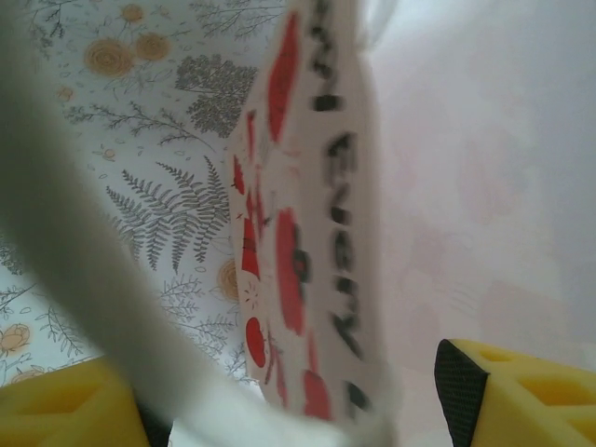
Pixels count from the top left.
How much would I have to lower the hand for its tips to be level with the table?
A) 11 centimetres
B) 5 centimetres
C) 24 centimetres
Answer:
C)
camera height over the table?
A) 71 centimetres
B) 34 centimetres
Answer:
B)
